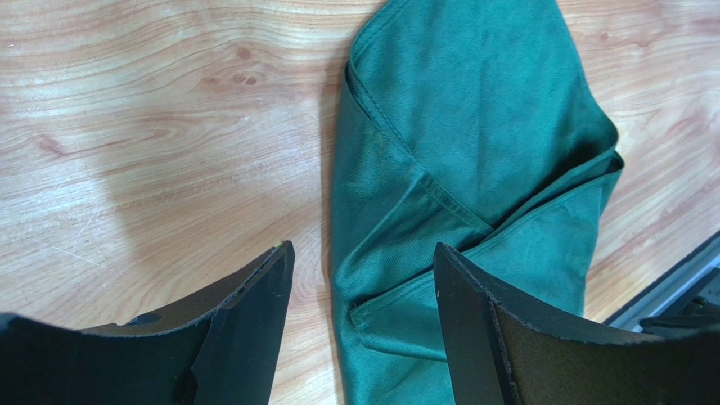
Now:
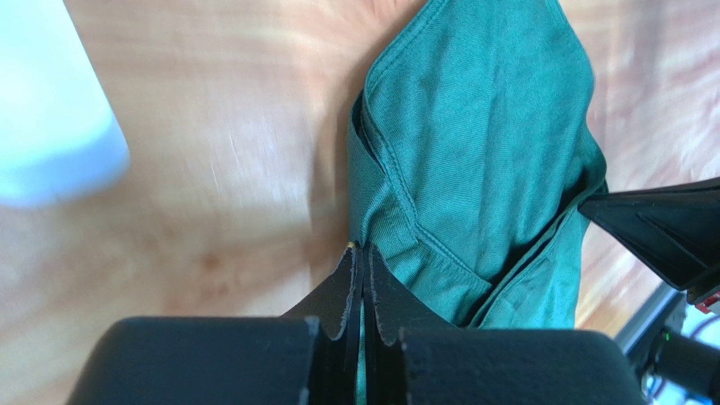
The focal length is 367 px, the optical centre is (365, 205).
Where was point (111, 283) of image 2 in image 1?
[165, 42]
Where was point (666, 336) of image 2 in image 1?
[699, 305]
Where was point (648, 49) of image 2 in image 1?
out of view
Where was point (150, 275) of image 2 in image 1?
[195, 46]
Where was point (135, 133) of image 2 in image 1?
out of view
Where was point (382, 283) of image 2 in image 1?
on the gripper
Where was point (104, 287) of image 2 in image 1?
[159, 43]
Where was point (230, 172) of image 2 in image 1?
out of view
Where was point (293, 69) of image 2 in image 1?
out of view
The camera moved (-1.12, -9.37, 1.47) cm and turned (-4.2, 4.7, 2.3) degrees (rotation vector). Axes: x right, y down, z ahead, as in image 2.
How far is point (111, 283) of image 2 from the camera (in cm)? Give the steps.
Same point in image 1: (165, 42)
Lens distortion: small
With the camera's turn undone = (165, 42) rotated by (4.2, -4.7, -2.3) degrees = (108, 9)
Shift in y = 9 − 283 = -274 px
Pixels from centre = 9 − 205 = -196 px
Depth = (focal length × move down − pixels from centre × move ahead) ÷ shift = (367 × (-9.37) − (-196) × 1.47) ÷ (-274) = (-3438.79 − (-288.12)) ÷ (-274) = -3150.67 ÷ (-274) = 11.5 cm
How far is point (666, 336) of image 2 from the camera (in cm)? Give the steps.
Same point in image 1: (699, 305)
Lens distortion: small
With the camera's turn undone = (699, 305) rotated by (4.2, -4.7, -2.3) degrees = (646, 259)
Shift in y = 259 − 336 = -77 px
Pixels from centre = 259 − 205 = 54 px
Depth = (focal length × move down − pixels from centre × move ahead) ÷ shift = (367 × (-9.37) − 54 × 1.47) ÷ (-77) = (-3438.79 − 79.38) ÷ (-77) = -3518.17 ÷ (-77) = 45.7 cm
